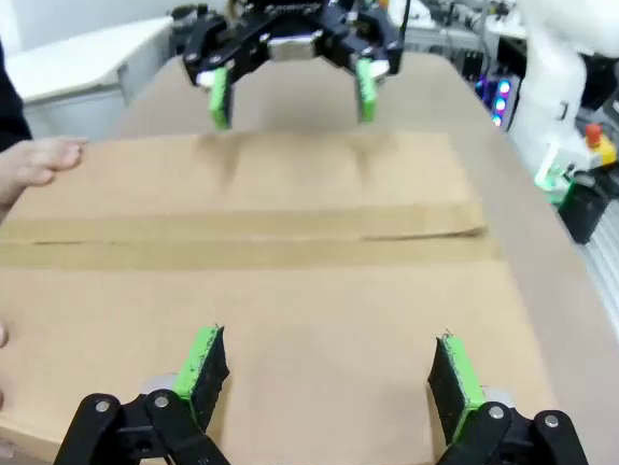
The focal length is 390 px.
camera-to-point at 24,16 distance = 1.133 meters.
spatial distance the point at 24,16 to the point at 550,106 = 1.835 meters.
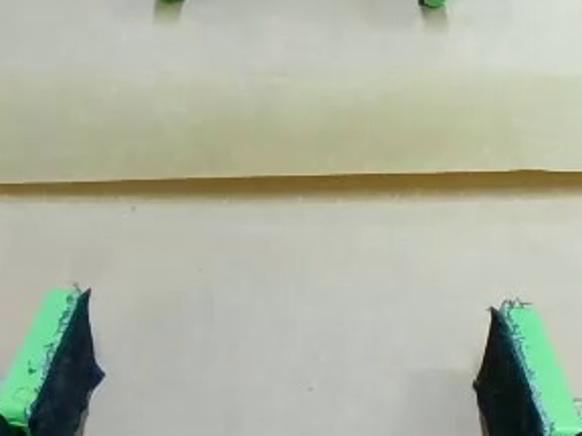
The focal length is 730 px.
camera-to-point at 308,255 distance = 0.172 meters.
spatial distance the point at 298,59 to the point at 19,19 = 0.096 meters.
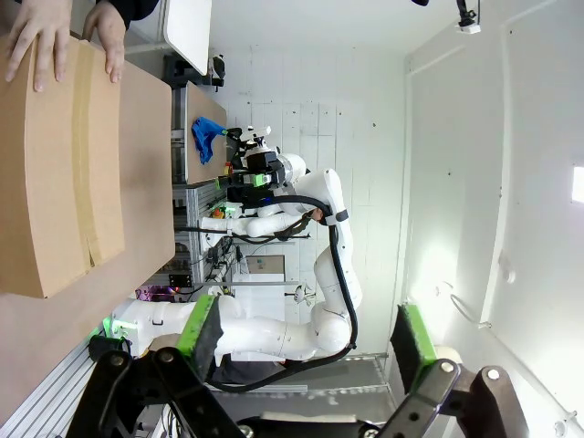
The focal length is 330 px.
camera-to-point at 162,99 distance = 0.945 meters.
spatial distance the point at 341,57 to the point at 34,245 = 3.328 meters.
